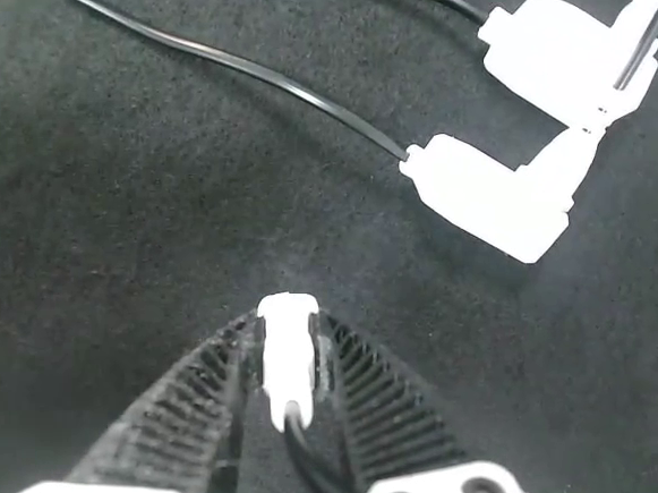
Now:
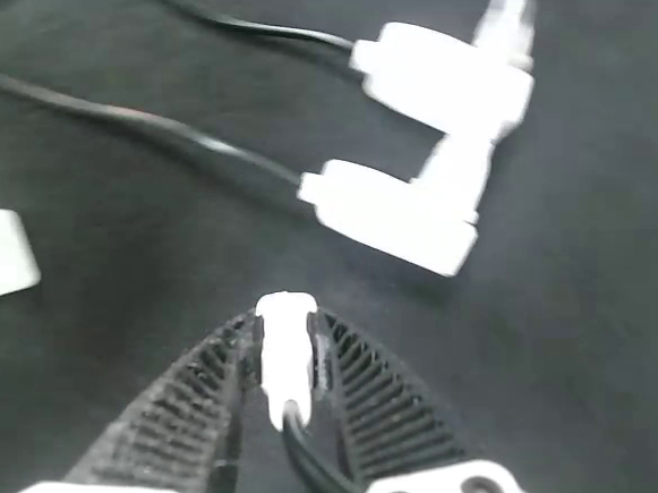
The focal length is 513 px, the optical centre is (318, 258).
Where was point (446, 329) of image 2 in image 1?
[512, 320]
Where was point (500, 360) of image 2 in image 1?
[562, 358]
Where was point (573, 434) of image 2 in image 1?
[625, 440]
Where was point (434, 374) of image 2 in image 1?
[493, 365]
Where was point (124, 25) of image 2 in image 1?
out of view
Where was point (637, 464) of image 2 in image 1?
out of view
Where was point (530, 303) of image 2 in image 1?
[603, 303]
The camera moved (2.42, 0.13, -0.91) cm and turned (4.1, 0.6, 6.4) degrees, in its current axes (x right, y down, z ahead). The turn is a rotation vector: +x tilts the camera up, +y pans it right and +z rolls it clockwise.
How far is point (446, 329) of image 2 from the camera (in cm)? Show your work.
Same point in image 1: (512, 320)
Lens distortion: small
With the camera's turn undone = (512, 320) rotated by (-4.1, -0.6, -6.4) degrees = (516, 335)
Parallax in x = 516 − 446 = 70 px
Pixels from centre = 516 − 318 = 198 px
Depth = (focal length × move right − pixels from centre × move ahead) ÷ parallax = (513 × 2.42 − 198 × (-0.91)) ÷ 70 = (1241.46 − (-180.18)) ÷ 70 = 1421.64 ÷ 70 = 20.3 cm
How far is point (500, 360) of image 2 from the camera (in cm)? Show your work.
Same point in image 1: (562, 358)
Lens distortion: small
With the camera's turn undone = (562, 358) rotated by (-4.1, -0.6, -6.4) degrees = (571, 368)
Parallax in x = 571 − 500 = 71 px
Pixels from centre = 571 − 318 = 253 px
Depth = (focal length × move right − pixels from centre × move ahead) ÷ parallax = (513 × 2.42 − 253 × (-0.91)) ÷ 71 = (1241.46 − (-230.23)) ÷ 71 = 1471.69 ÷ 71 = 20.7 cm
